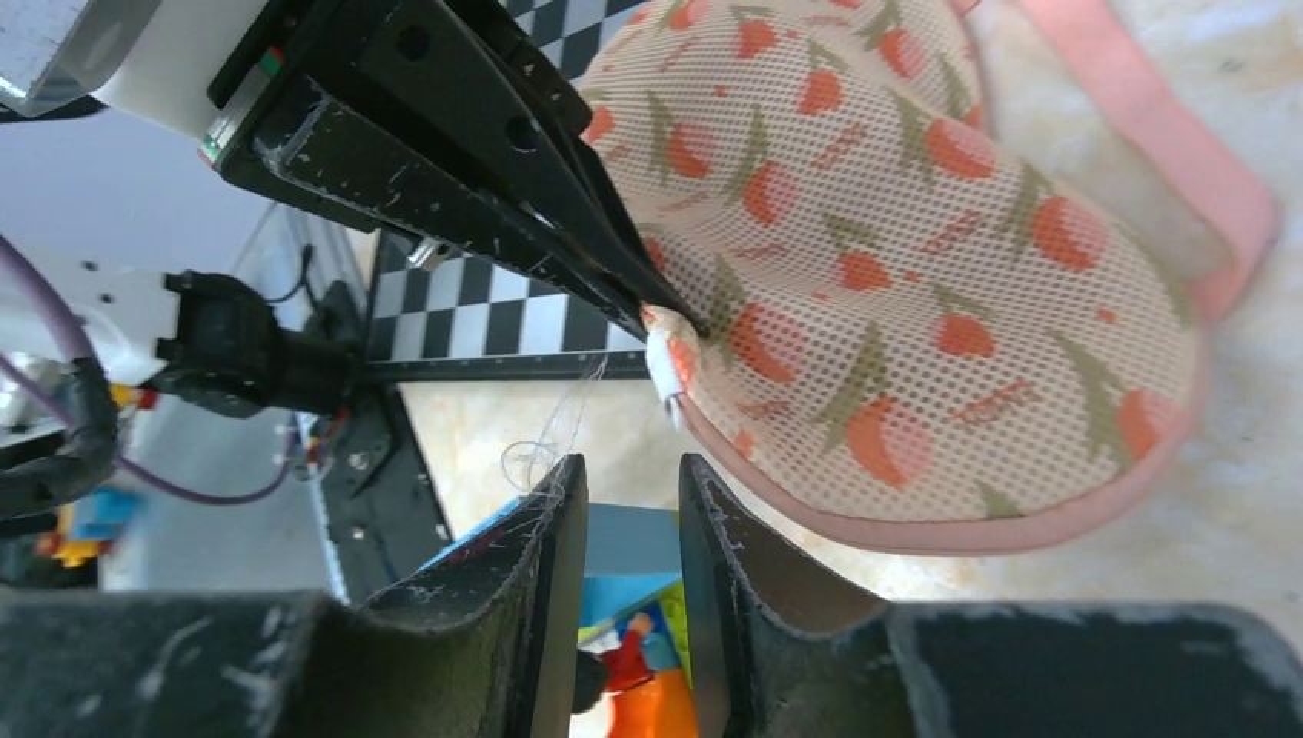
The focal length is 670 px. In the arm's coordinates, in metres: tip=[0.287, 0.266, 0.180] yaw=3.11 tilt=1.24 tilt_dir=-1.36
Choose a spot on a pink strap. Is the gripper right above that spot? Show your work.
Pink strap: pixel (1210, 177)
Going straight down, the gripper lands at: (868, 515)
Gap right in the image ≈ 0.134 m
Gap up in the image ≈ 0.109 m
Image right, in the arm's axes = (cos(yaw), sin(yaw)) = (cos(3.11), sin(3.11)) = (-1.000, 0.032)
Image up, in the arm's axes = (-sin(yaw), cos(yaw)) = (-0.032, -1.000)
Move = gap right × image right + gap up × image up = 0.134 × (-1.000, 0.032) + 0.109 × (-0.032, -1.000) = (-0.137, -0.105) m
Goal = tip + move = (0.287, 0.266) + (-0.137, -0.105) = (0.150, 0.161) m
Distance to move = √((-0.137)² + (-0.105)²) = 0.173 m
Lined up (within 0.02 m)? 0.173 ≥ 0.02, so no
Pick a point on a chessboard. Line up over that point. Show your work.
Chessboard: pixel (472, 322)
Going straight down, the gripper lands at: (868, 515)
Gap right in the image ≈ -0.244 m
Gap up in the image ≈ 0.136 m
Image right, in the arm's axes = (cos(yaw), sin(yaw)) = (cos(3.11), sin(3.11)) = (-1.000, 0.032)
Image up, in the arm's axes = (-sin(yaw), cos(yaw)) = (-0.032, -1.000)
Move = gap right × image right + gap up × image up = -0.244 × (-1.000, 0.032) + 0.136 × (-0.032, -1.000) = (0.240, -0.144) m
Goal = tip + move = (0.287, 0.266) + (0.240, -0.144) = (0.527, 0.122) m
Distance to move = √(0.240² + (-0.144)²) = 0.280 m
Lined up before the move (within 0.02 m)? 0.280 ≥ 0.02, so no
